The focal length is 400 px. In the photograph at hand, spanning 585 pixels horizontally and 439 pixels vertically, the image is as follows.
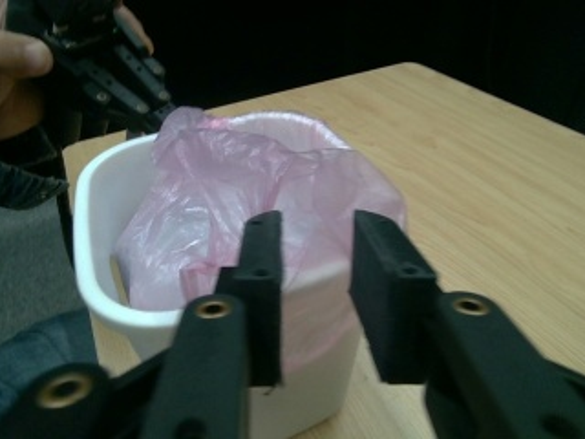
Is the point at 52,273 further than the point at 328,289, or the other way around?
the point at 52,273

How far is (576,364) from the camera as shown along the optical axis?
0.904 ft

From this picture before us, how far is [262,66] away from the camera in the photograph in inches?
51.80

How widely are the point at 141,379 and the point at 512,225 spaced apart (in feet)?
1.30

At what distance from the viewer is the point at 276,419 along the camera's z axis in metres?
0.21

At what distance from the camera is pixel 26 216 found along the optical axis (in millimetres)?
1397

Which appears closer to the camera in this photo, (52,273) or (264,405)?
(264,405)

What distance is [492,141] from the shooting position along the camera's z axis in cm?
50.3

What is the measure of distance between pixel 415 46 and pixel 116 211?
63.37 inches

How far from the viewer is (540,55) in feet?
4.63

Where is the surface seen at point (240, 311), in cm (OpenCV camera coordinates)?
(-0.9, 1.6, 6.9)

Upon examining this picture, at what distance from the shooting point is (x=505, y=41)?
1.44 metres

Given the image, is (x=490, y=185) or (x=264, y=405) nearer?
(x=264, y=405)

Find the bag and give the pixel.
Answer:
[264,182]

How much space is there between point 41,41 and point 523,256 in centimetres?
39.6

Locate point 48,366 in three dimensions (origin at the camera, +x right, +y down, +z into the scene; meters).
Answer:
(-0.214, 0.129, 0.342)

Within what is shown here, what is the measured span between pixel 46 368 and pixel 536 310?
1.341ft

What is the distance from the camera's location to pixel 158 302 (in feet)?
0.47
